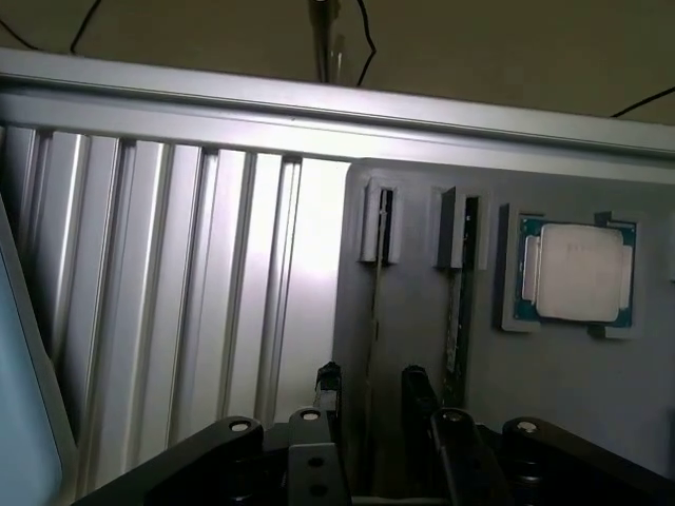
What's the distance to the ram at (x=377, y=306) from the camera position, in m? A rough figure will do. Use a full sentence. The ram at (x=377, y=306) sits 0.19 metres from the camera.
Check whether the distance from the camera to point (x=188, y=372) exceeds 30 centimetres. nope
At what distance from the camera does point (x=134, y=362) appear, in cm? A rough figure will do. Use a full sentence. Measured from the camera, point (x=134, y=362) is 20 centimetres away.
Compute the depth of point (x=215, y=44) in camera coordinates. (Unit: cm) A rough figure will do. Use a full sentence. The z-distance from the camera to point (x=215, y=44) is 102 centimetres.
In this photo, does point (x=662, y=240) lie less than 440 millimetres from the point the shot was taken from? yep
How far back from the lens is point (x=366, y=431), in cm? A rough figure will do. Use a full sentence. Point (x=366, y=431) is at a depth of 19 centimetres.
